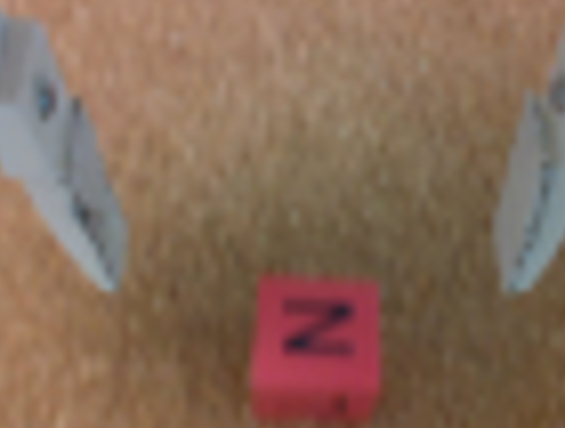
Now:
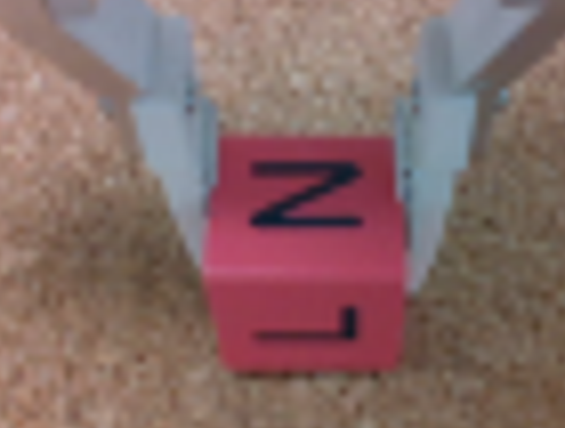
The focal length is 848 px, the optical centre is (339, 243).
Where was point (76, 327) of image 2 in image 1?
[143, 422]
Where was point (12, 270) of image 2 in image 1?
[89, 375]
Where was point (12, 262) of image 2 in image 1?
[88, 368]
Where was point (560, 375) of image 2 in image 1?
out of view
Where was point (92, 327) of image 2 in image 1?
[155, 422]
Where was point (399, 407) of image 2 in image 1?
out of view
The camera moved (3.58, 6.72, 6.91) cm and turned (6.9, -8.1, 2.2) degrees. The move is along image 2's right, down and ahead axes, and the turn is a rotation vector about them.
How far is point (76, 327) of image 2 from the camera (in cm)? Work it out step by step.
Match in image 1: (143, 422)
Lens distortion: small
With the camera's turn undone = (143, 422) rotated by (-6.9, 8.1, -2.2) degrees = (271, 532)
Shift in y = 532 − 327 = 205 px
Pixels from centre = 532 − 243 = 289 px
Depth = (focal length × move down − pixels from centre × move ahead) / shift = (848 × 6.72 − 289 × 6.91) / 205 = (5698.56 − 1996.99) / 205 = 3701.57 / 205 = 18.1 cm
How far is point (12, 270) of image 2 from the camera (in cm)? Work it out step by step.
Match in image 1: (89, 375)
Lens distortion: small
With the camera's turn undone = (89, 375) rotated by (-6.9, 8.1, -2.2) degrees = (217, 484)
Shift in y = 484 − 270 = 214 px
Pixels from centre = 484 − 243 = 241 px
Depth = (focal length × move down − pixels from centre × move ahead) / shift = (848 × 6.72 − 241 × 6.91) / 214 = (5698.56 − 1665.31) / 214 = 4033.25 / 214 = 18.8 cm
